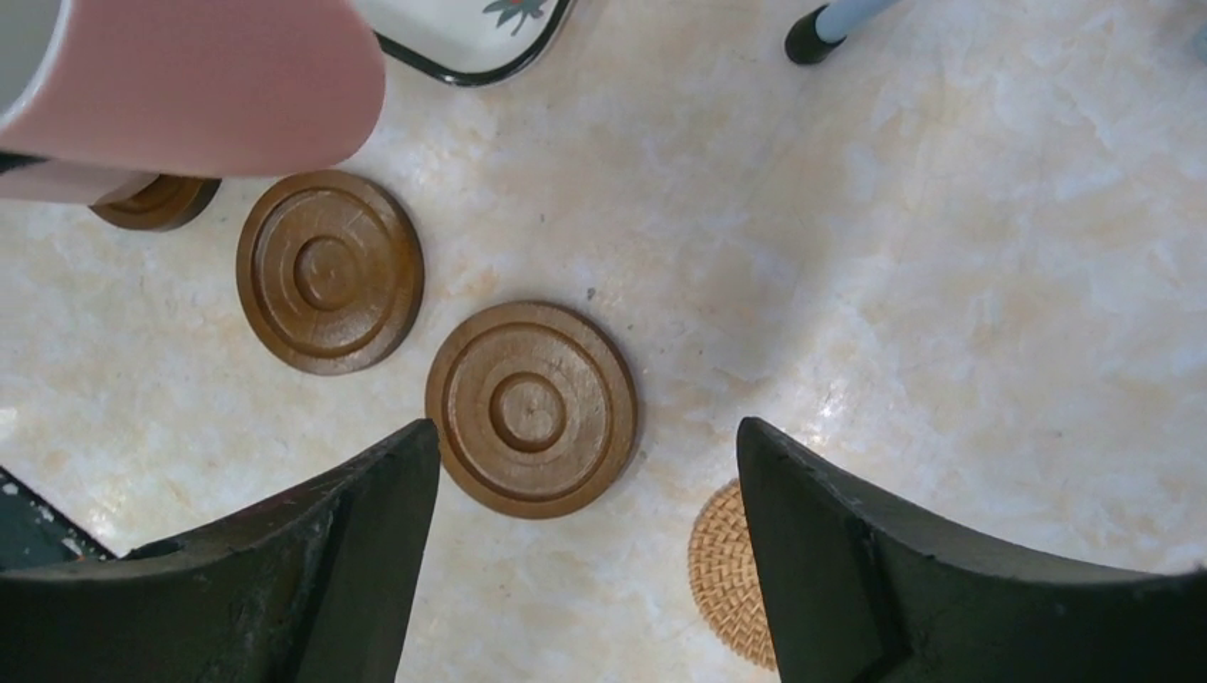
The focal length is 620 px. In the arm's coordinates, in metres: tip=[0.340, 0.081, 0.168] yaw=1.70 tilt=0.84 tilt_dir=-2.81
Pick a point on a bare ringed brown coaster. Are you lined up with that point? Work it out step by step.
Bare ringed brown coaster: at (170, 202)
Spot straight below the gripper: (661, 373)
Gap right in the picture ≈ -0.278 m
Gap up in the picture ≈ 0.089 m
Picture right, in the arm's axes = (cos(yaw), sin(yaw)) = (cos(1.70), sin(1.70)) = (-0.129, 0.992)
Picture up, in the arm's axes = (-sin(yaw), cos(yaw)) = (-0.992, -0.129)
Move = gap right × picture right + gap up × picture up = -0.278 × (-0.129, 0.992) + 0.089 × (-0.992, -0.129) = (-0.052, -0.287) m
New position = tip + move = (0.340, 0.081) + (-0.052, -0.287) = (0.288, -0.206) m
Distance to move = √((-0.052)² + (-0.287)²) = 0.292 m
Lined up (within 0.02 m)? 0.292 ≥ 0.02, so no
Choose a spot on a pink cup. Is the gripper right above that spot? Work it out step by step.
Pink cup: at (211, 88)
Spot straight below the gripper: (661, 373)
Gap right in the picture ≈ -0.093 m
Gap up in the picture ≈ 0.083 m
Picture right, in the arm's axes = (cos(yaw), sin(yaw)) = (cos(1.70), sin(1.70)) = (-0.129, 0.992)
Picture up, in the arm's axes = (-sin(yaw), cos(yaw)) = (-0.992, -0.129)
Move = gap right × picture right + gap up × picture up = -0.093 × (-0.129, 0.992) + 0.083 × (-0.992, -0.129) = (-0.070, -0.103) m
New position = tip + move = (0.340, 0.081) + (-0.070, -0.103) = (0.270, -0.022) m
Distance to move = √((-0.070)² + (-0.103)²) = 0.125 m
Lined up (within 0.02 m)? 0.125 ≥ 0.02, so no
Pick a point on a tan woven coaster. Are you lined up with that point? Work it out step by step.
Tan woven coaster: at (726, 591)
Spot straight below the gripper: (661, 373)
Gap right in the picture ≈ 0.033 m
Gap up in the picture ≈ -0.105 m
Picture right, in the arm's axes = (cos(yaw), sin(yaw)) = (cos(1.70), sin(1.70)) = (-0.129, 0.992)
Picture up, in the arm's axes = (-sin(yaw), cos(yaw)) = (-0.992, -0.129)
Move = gap right × picture right + gap up × picture up = 0.033 × (-0.129, 0.992) + (-0.105) × (-0.992, -0.129) = (0.100, 0.046) m
New position = tip + move = (0.340, 0.081) + (0.100, 0.046) = (0.440, 0.127) m
Distance to move = √(0.100² + 0.046²) = 0.110 m
Lined up (within 0.02 m)? 0.110 ≥ 0.02, so no
